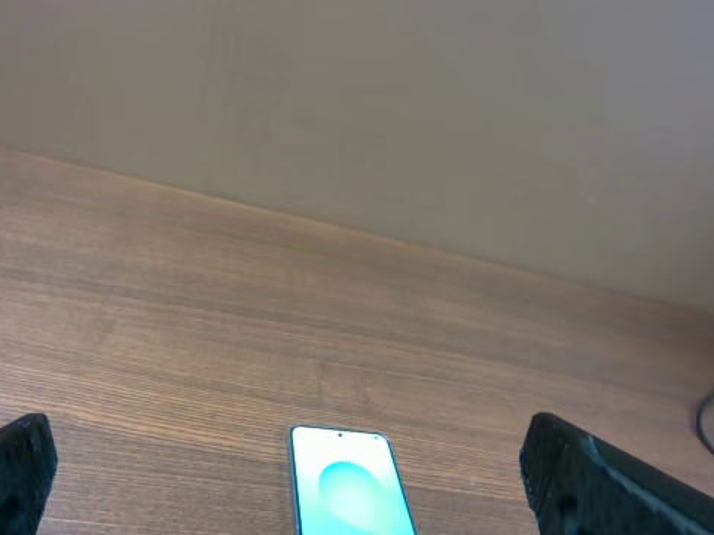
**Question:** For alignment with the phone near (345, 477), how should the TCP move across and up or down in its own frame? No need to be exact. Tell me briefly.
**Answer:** Translate 3 cm right and 17 cm down.

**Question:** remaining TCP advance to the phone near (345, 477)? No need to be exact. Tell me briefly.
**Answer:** 14 cm more.

